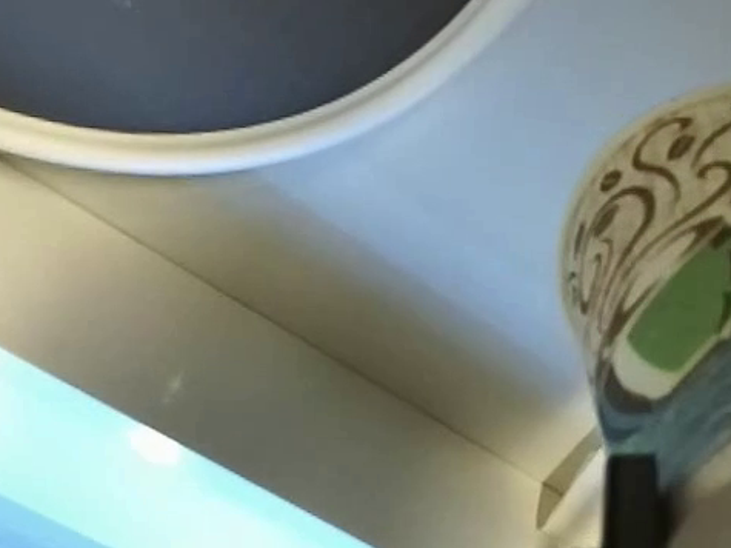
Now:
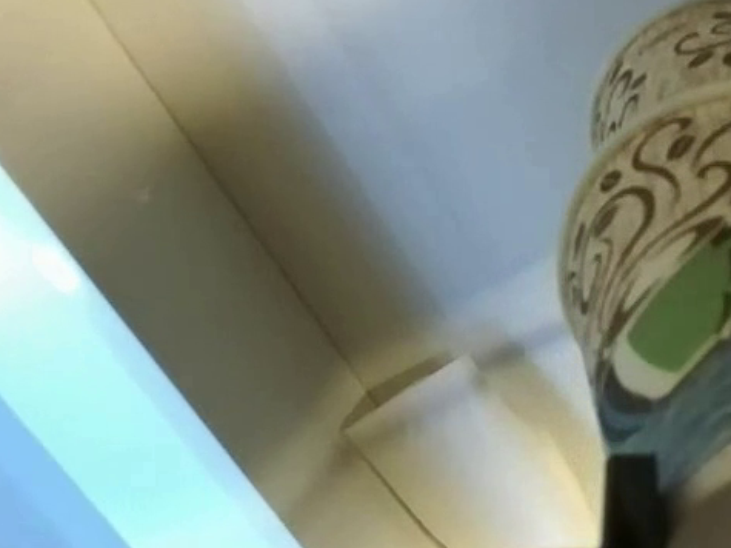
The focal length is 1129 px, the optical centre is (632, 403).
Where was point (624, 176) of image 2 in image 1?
moved
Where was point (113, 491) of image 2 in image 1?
out of view
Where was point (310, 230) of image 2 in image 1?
[438, 375]
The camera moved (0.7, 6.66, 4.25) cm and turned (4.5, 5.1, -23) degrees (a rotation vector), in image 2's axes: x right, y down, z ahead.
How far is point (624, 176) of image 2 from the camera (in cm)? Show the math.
In image 1: it moved, so can't triangulate
Depth ≈ 20.2 cm
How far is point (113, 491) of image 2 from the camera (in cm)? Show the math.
In image 1: out of view, so can't triangulate
Depth ≈ 56.1 cm
